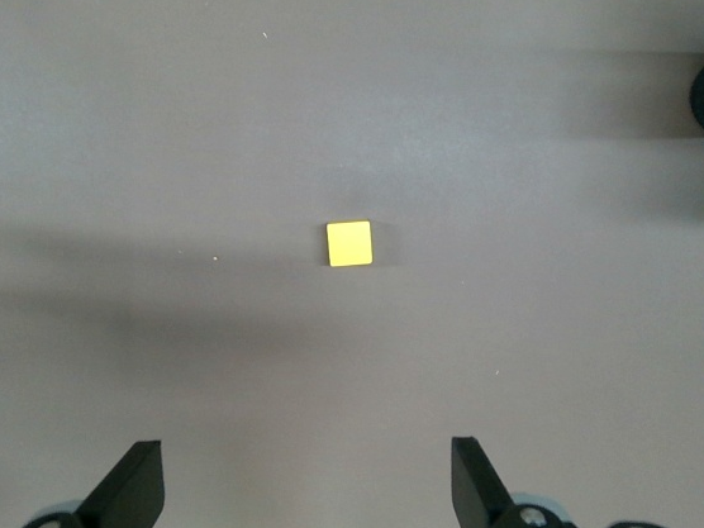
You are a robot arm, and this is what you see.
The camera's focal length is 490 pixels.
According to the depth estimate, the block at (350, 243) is 0.569 m from the camera.
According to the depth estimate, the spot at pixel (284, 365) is 0.636 m from the camera.
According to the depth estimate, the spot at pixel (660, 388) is 0.646 m from the camera.
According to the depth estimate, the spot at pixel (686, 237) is 0.616 m from the camera.
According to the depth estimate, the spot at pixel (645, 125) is 0.595 m from the camera.
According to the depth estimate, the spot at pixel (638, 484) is 0.667 m from the camera.
